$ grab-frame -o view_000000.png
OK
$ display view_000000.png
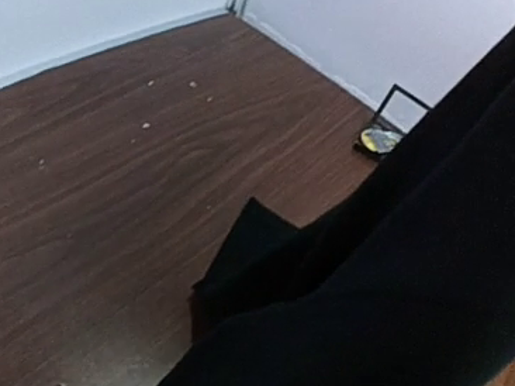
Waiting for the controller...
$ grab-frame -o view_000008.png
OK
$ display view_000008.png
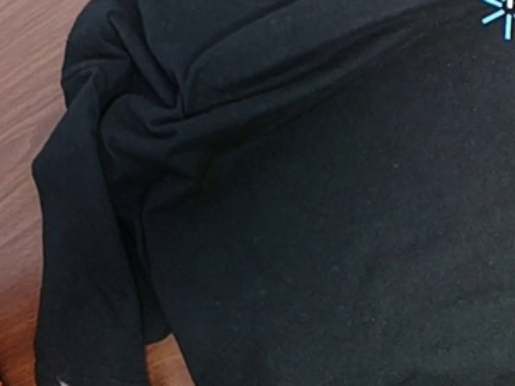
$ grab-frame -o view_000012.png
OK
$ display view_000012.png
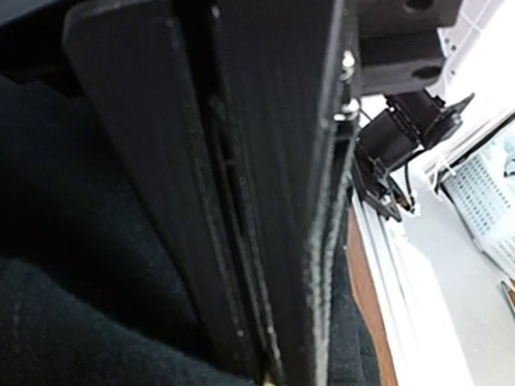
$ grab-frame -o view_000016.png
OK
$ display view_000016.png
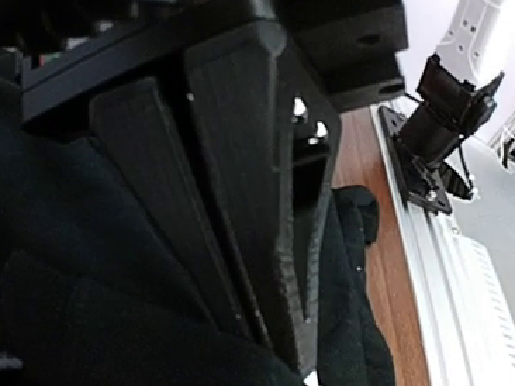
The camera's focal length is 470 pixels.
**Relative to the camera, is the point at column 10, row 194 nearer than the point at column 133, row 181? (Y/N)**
N

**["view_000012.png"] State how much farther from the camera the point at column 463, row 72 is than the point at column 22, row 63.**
Approximately 33.9 centimeters

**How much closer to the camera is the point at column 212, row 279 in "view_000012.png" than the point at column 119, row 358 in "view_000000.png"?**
29.1 centimeters

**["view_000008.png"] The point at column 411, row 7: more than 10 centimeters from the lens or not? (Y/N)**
Y

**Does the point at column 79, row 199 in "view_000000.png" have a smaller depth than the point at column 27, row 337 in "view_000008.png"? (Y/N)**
N

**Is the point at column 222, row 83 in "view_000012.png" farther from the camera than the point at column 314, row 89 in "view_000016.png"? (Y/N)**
N

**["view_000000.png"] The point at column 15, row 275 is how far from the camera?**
Approximately 38.1 centimeters

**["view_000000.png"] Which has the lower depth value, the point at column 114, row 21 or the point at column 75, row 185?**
The point at column 75, row 185

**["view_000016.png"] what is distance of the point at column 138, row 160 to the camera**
Approximately 10.4 centimeters

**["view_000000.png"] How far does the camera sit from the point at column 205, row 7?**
Approximately 79.7 centimeters

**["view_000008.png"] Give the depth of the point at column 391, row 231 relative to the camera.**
Approximately 26.4 centimeters

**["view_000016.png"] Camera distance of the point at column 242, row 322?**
Approximately 10.6 centimeters

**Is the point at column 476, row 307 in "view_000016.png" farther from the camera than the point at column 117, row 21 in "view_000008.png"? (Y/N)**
Y

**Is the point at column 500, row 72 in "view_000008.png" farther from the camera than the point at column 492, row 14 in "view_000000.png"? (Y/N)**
N

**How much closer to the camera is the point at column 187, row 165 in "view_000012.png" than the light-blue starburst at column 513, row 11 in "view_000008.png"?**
21.2 centimeters

